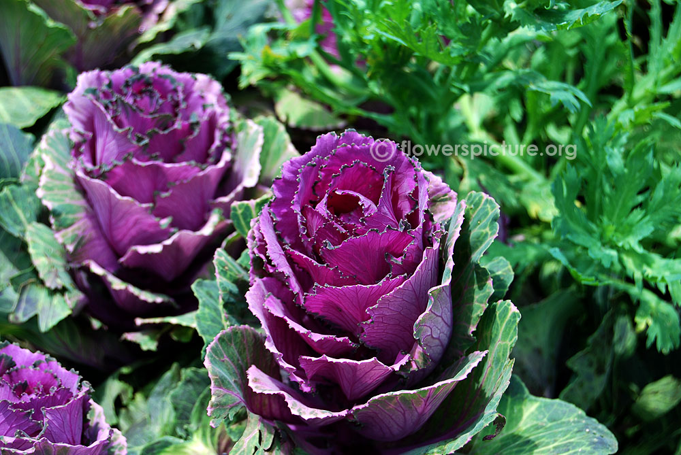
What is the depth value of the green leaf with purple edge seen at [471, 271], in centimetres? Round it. 57 cm
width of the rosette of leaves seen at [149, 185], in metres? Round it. 0.16 m
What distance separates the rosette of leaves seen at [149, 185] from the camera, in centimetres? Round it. 68 cm
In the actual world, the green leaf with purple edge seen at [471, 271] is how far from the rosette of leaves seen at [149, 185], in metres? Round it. 0.25 m
